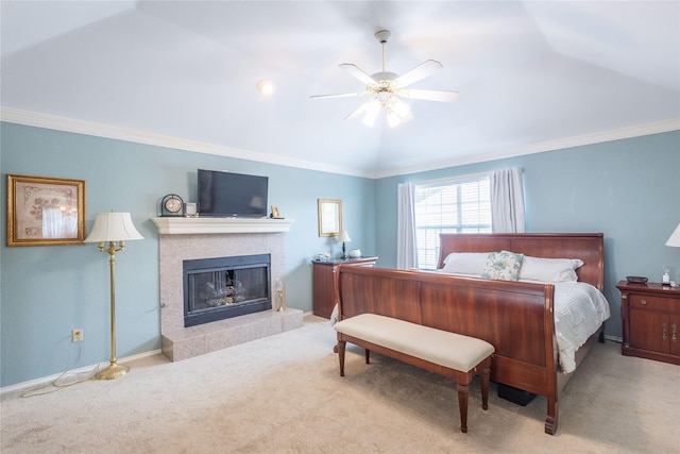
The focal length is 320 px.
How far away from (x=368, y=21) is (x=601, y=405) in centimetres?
353

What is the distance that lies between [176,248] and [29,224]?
130 centimetres

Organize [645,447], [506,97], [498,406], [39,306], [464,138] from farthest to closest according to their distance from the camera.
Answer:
1. [464,138]
2. [506,97]
3. [39,306]
4. [498,406]
5. [645,447]

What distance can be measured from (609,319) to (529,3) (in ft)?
12.0

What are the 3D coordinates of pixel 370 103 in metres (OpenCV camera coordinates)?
(0.25, -1.01, 2.65)

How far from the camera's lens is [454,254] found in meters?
4.87

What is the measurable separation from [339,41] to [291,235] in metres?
2.93

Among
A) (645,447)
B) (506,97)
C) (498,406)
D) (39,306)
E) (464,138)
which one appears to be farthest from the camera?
(464,138)

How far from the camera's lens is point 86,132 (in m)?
3.27

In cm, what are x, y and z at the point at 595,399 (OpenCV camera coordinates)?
(202, 136, 255)

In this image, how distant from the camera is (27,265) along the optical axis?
9.67ft

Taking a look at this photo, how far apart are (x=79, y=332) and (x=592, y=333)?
4.97 m

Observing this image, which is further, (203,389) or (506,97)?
(506,97)

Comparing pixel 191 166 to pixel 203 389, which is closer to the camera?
pixel 203 389

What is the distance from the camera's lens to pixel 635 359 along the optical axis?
3307 mm

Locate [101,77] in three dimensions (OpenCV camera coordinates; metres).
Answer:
(-2.16, -1.35, 2.92)

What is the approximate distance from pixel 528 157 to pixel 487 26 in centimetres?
251

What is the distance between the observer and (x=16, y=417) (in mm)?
2453

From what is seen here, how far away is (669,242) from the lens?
126 inches

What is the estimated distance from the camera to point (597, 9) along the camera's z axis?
2268 millimetres

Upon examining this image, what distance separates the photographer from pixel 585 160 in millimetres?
4113

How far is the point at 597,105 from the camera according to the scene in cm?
356

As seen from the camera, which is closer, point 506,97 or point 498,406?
point 498,406
